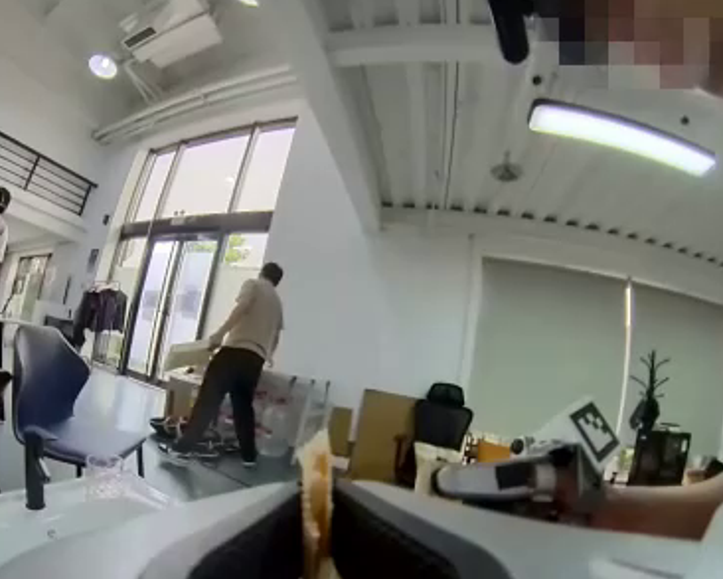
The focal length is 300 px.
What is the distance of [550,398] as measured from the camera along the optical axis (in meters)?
2.629

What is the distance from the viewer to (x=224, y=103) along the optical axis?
168.57 inches

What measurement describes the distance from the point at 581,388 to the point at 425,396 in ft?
5.278

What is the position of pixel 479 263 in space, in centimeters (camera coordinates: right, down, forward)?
(119.0, -27.5, 302.3)

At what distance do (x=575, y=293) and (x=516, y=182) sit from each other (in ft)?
4.402

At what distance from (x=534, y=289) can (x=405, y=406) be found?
5.806 feet

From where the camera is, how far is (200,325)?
3.604 m

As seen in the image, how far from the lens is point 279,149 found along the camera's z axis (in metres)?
4.243

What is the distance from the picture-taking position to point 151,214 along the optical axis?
446.4 centimetres

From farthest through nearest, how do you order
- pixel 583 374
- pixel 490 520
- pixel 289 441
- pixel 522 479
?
pixel 583 374, pixel 289 441, pixel 522 479, pixel 490 520

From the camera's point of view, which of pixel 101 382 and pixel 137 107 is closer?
pixel 101 382

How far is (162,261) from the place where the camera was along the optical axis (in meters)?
4.104

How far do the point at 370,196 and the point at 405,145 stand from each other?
0.551 m

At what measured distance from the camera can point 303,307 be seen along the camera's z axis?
10.385 feet

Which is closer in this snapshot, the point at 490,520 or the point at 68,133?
the point at 490,520

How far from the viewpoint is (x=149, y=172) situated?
15.724 feet

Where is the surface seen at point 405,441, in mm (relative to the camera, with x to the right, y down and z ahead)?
(425, 1315, 2407)

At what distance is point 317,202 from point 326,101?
1.898m

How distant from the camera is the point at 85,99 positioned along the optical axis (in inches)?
150.99

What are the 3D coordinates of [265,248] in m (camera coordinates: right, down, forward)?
(-1.129, -0.520, 3.459)

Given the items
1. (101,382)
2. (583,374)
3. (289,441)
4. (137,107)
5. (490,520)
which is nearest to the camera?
(490,520)

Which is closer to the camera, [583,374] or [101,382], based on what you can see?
[583,374]

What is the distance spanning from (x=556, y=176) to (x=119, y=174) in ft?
21.953
